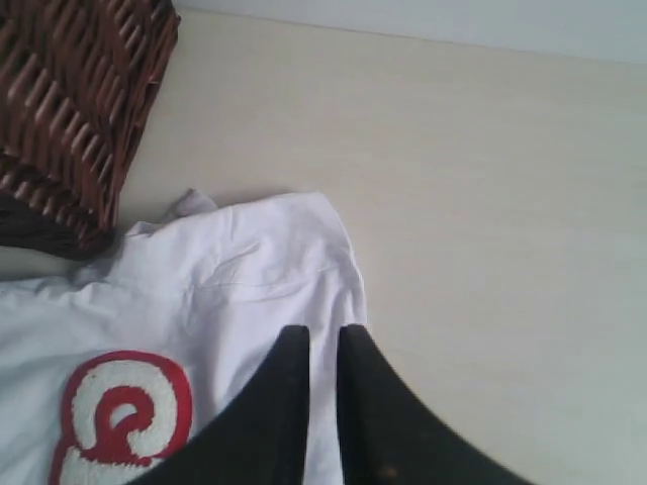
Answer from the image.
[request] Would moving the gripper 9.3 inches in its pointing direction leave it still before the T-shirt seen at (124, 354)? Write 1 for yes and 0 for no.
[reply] 0
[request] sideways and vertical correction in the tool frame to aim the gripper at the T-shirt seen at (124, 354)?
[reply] 13 centimetres left, 13 centimetres down
